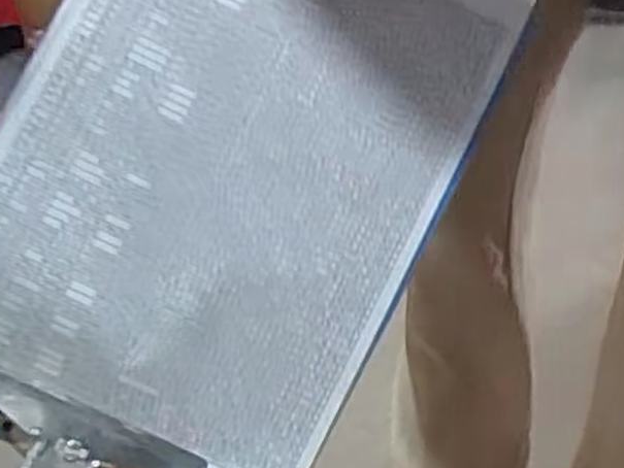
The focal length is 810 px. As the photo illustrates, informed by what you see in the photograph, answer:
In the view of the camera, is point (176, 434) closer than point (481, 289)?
Yes

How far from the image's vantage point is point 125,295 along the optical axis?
40.8cm

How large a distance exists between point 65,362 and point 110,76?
0.14m

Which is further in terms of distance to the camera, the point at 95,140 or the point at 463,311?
the point at 463,311

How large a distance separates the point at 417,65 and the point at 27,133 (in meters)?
0.19

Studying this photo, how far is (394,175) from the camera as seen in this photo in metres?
0.40

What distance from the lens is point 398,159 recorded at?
15.84 inches

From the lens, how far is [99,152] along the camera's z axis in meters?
0.41

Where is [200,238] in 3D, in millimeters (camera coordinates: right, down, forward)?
(-54, 2, 406)

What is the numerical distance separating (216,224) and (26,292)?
96 millimetres

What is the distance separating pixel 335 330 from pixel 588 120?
0.88m

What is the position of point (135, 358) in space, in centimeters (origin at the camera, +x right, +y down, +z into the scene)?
(-8.6, 6.1, 41.0)

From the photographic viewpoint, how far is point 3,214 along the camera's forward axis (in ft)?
1.33

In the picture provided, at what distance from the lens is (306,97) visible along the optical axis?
40.4 centimetres

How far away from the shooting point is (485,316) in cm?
67.8

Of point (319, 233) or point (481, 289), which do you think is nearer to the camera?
point (319, 233)

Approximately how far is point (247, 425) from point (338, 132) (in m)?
0.15

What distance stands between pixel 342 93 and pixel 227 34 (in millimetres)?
64

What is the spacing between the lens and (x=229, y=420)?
0.41 meters

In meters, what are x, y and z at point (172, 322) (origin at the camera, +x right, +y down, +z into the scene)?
(-0.068, 0.043, 0.408)

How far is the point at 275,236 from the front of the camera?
0.40m
